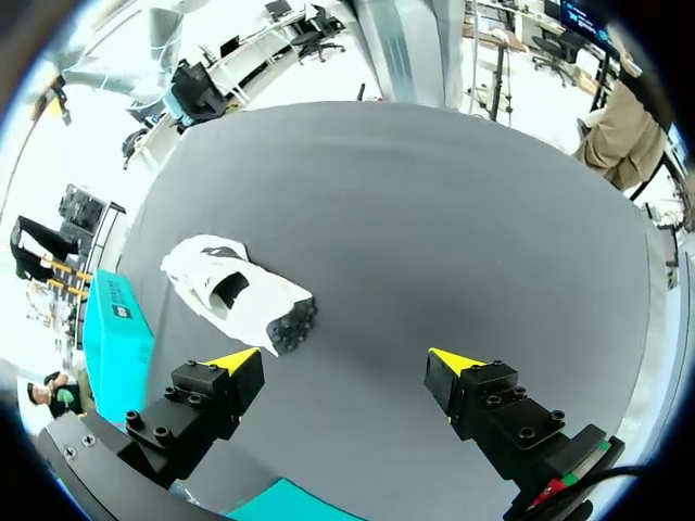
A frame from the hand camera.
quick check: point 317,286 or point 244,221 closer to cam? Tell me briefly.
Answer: Point 317,286 is nearer the lens.
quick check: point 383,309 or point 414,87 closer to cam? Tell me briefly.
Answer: Point 383,309 is nearer the lens.
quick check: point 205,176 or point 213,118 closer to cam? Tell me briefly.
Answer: Point 205,176 is nearer the lens.
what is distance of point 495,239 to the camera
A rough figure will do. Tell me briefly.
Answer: About 24 cm.
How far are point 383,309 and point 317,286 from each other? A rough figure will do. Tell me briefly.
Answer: It's about 9 cm.
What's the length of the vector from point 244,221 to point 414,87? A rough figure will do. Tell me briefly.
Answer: 63 cm or so.
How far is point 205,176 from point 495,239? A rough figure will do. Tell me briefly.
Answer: Roughly 62 cm.
